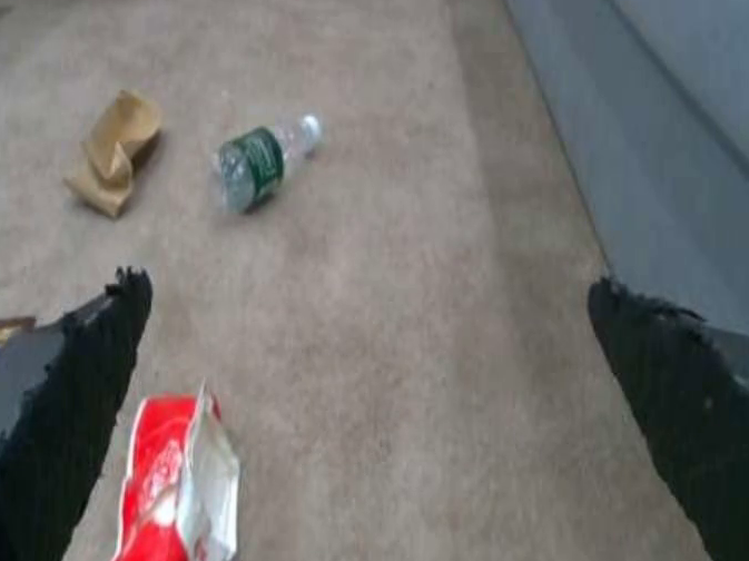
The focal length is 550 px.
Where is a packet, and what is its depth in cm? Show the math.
Pixel: (167, 515)
Edges: (119, 524), (236, 553)
Apparent span = sqrt((236 - 119)^2 + (553 - 524)^2) = 121 px
True span ≈ 8.7 cm
Depth = focal length * true span / apparent span = 550 * 8.7 / 121 = 39.5 cm
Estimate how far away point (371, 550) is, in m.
0.39
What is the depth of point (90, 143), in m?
0.66
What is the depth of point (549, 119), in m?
0.79
